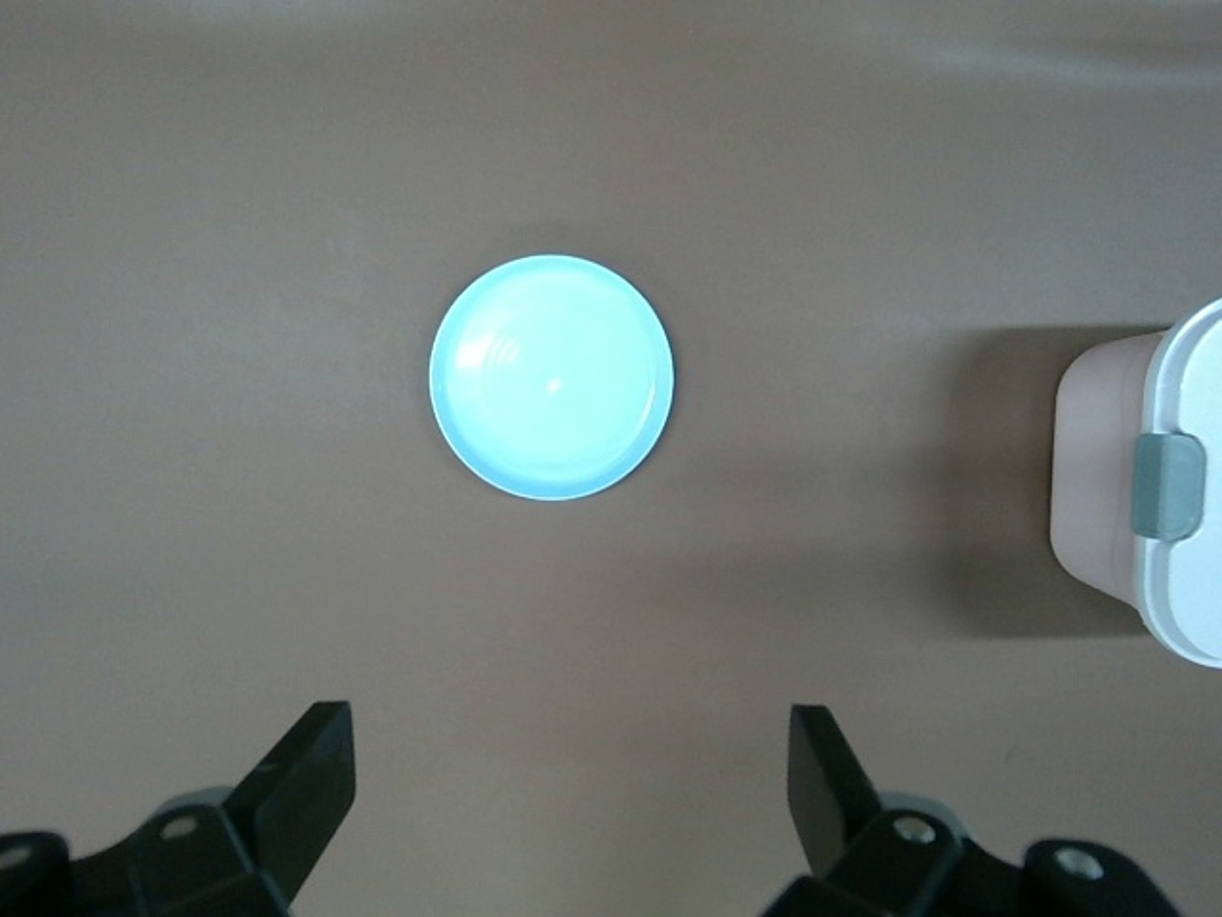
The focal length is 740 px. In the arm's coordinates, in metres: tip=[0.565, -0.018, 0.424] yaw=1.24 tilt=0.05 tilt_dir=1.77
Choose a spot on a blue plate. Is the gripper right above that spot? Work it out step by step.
Blue plate: at (548, 367)
Spot straight below the gripper: (580, 512)
Error right in the image ≈ -0.022 m
Error up in the image ≈ 0.115 m
Image right, in the arm's axes = (cos(yaw), sin(yaw)) = (cos(1.24), sin(1.24)) = (0.325, 0.946)
Image up, in the arm's axes = (-sin(yaw), cos(yaw)) = (-0.946, 0.325)
Move = error right × image right + error up × image up = -0.022 × (0.325, 0.946) + 0.115 × (-0.946, 0.325) = (-0.116, 0.017) m
New position = tip + move = (0.565, -0.018) + (-0.116, 0.017) = (0.449, -0.001) m
Distance to move = √((-0.116)² + 0.017²) = 0.117 m
Lined up (within 0.02 m)? 0.117 ≥ 0.02, so no
